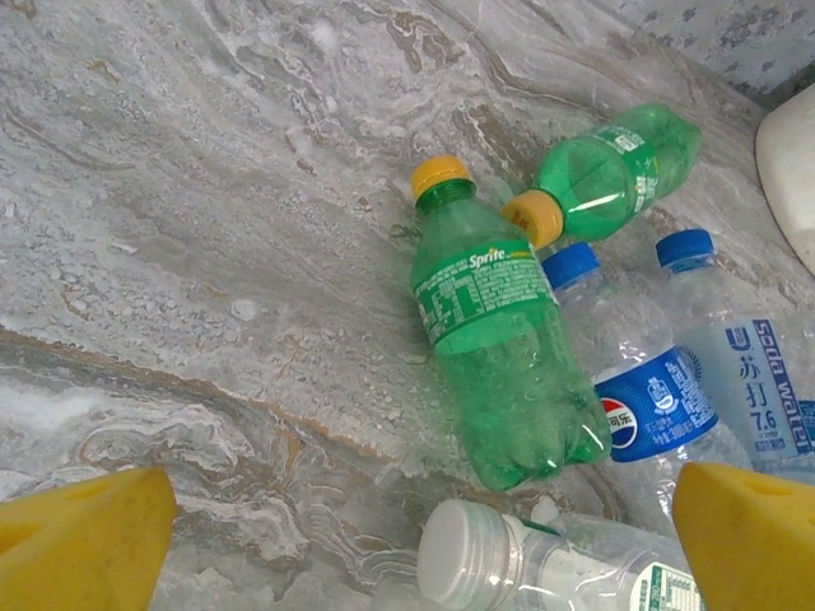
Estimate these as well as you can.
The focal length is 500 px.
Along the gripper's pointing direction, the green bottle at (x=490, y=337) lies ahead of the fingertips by 11 centimeters.
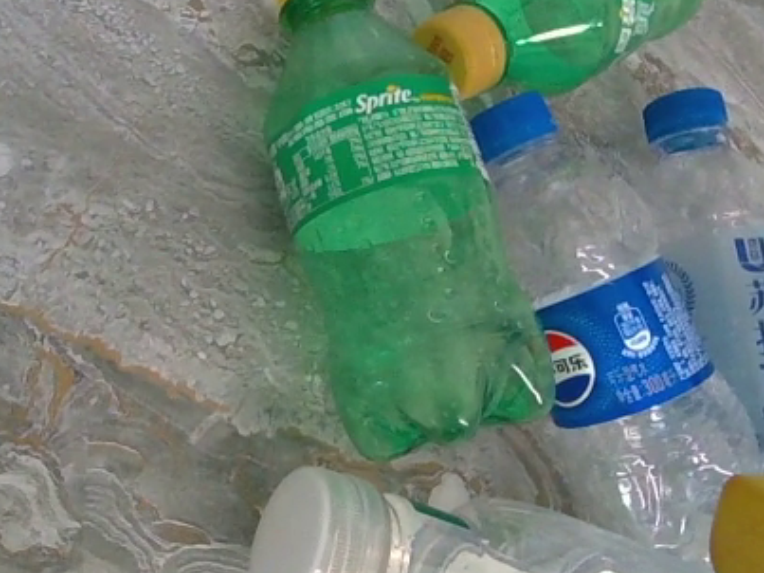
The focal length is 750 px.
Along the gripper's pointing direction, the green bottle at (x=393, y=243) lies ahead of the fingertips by 11 centimeters.
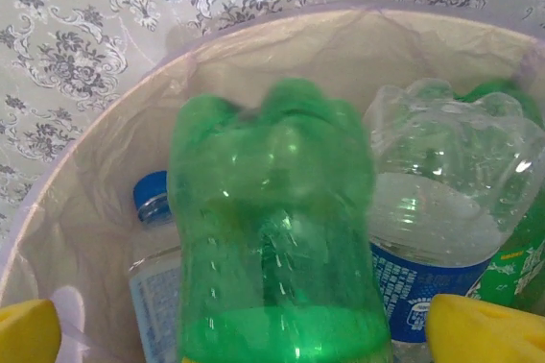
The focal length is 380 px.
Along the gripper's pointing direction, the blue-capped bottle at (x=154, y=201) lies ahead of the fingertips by 12 centimeters.
